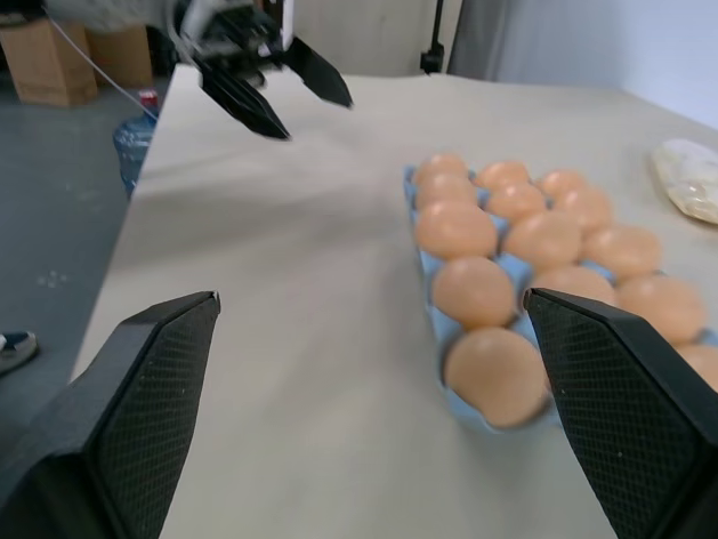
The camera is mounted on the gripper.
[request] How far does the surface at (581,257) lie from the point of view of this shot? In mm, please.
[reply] 283 mm.
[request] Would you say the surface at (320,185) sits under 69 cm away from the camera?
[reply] Yes.
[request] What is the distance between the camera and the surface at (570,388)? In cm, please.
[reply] 8.6 cm.
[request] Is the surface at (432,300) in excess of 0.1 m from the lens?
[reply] Yes.
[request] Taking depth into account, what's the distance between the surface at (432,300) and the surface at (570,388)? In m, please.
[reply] 0.164 m.
